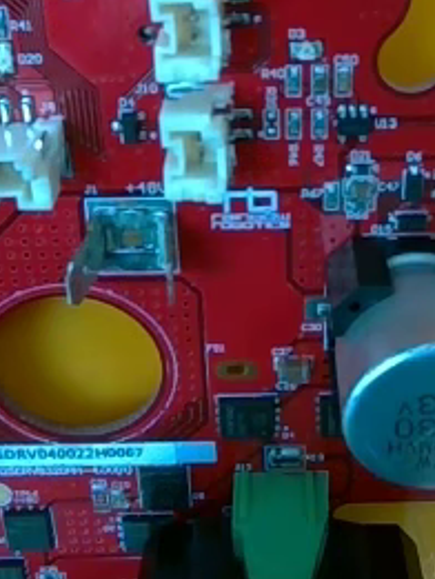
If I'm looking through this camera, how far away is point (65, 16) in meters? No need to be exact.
0.08m, roughly.
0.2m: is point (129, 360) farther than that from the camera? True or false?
false
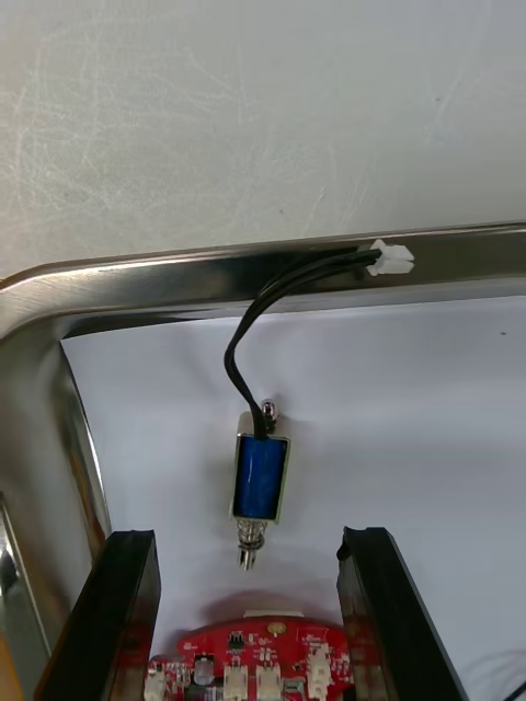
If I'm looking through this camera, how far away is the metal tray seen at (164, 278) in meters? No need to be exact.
0.09m, roughly.
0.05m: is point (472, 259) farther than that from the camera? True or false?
true
